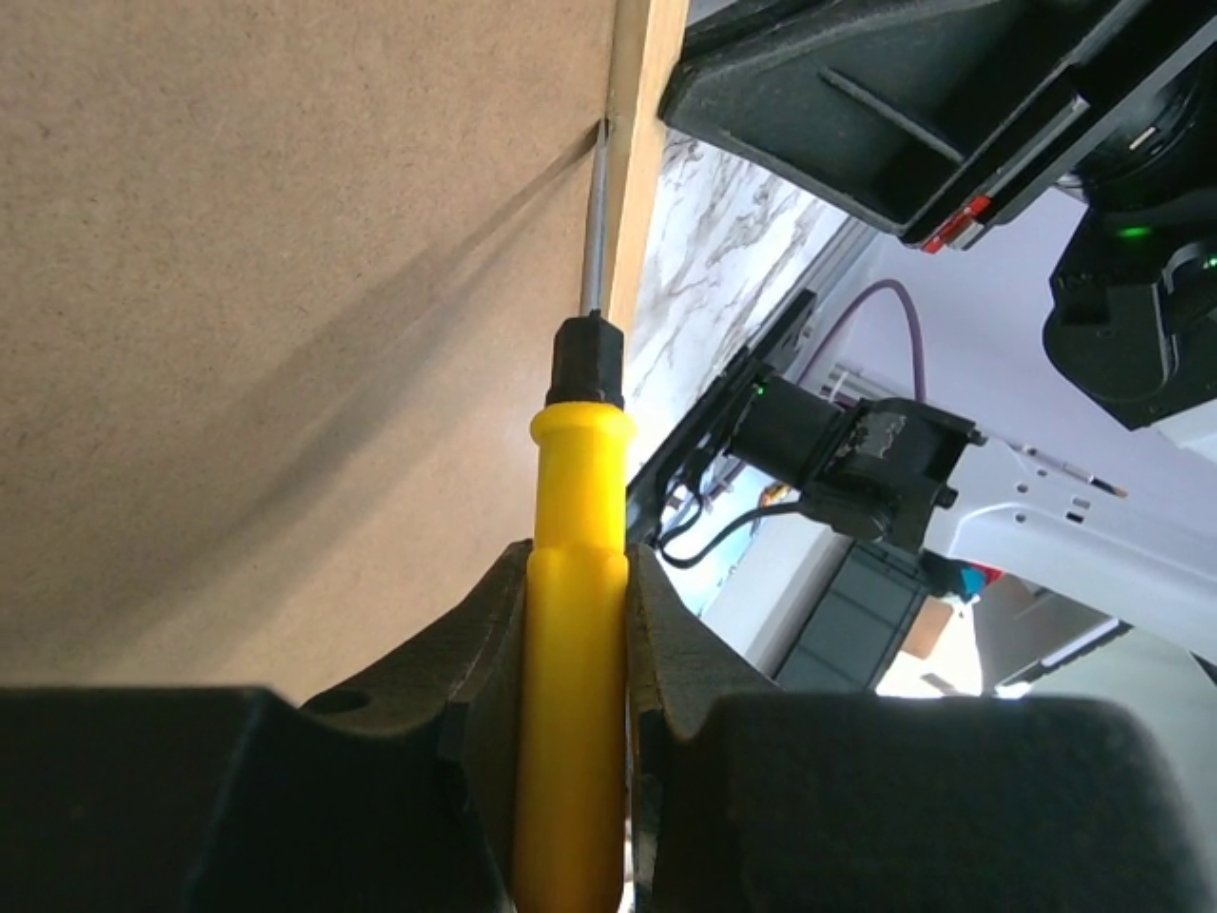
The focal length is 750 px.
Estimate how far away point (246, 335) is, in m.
0.104
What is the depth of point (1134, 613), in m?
0.393
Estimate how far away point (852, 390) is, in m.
0.791
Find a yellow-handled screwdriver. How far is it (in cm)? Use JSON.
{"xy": [567, 854], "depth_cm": 9.4}
